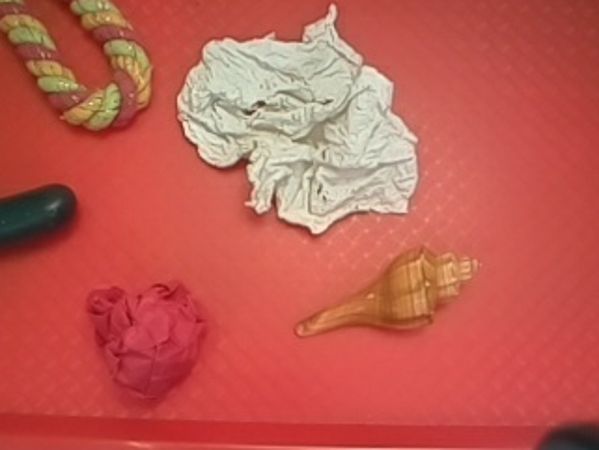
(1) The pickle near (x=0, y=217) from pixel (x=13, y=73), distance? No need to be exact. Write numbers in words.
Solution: seventy-three millimetres
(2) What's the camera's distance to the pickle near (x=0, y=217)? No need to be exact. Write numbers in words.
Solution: two hundred fifty-eight millimetres
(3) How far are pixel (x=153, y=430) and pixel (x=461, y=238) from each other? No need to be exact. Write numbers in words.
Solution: one hundred fifty-eight millimetres
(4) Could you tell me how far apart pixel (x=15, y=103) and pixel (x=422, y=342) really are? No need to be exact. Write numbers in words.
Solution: two hundred fourteen millimetres
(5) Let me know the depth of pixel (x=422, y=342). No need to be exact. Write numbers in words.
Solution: two hundred sixty-six millimetres
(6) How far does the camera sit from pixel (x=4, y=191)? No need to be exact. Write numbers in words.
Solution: two hundred seventy-seven millimetres
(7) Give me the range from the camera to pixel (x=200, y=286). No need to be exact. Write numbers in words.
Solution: two hundred sixty-nine millimetres
